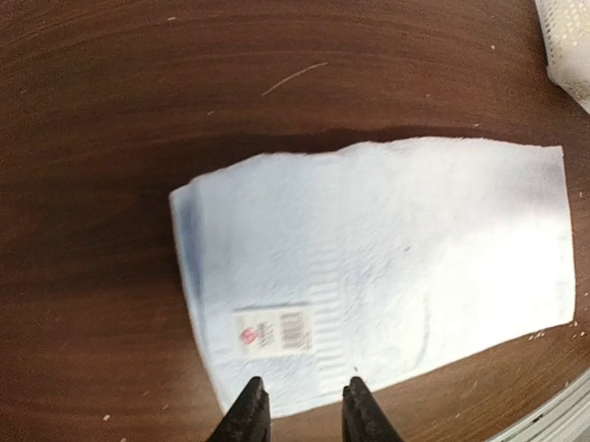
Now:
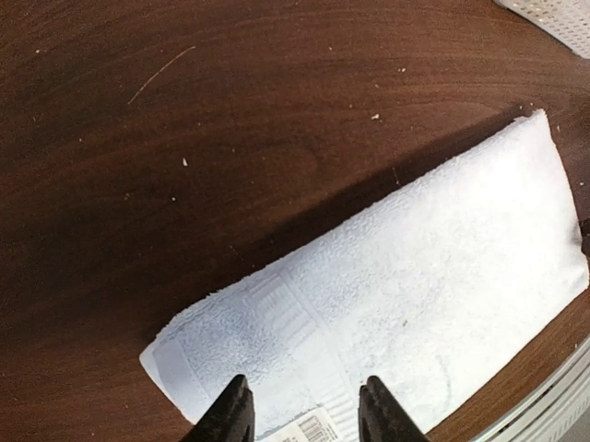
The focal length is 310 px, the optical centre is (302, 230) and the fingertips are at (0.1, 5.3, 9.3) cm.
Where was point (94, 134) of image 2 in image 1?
[222, 113]
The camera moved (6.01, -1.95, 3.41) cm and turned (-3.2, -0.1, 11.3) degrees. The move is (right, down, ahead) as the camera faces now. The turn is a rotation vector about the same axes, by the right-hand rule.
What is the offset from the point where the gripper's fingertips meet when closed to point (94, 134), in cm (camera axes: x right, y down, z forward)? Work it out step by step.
Match in image 1: (222, 113)
Lens distortion: too large to triangulate
Estimated depth: about 15.2 cm
Right of the camera: about -12.5 cm
Down from the camera: about -5.7 cm
From the fingertips = (right, down, depth) - fingertips = (-12.5, -5.7, 15.2) - (0.1, 5.3, 9.3) = (-12.6, -11.0, 5.9) cm
Would closing now pinch that exact spot? no
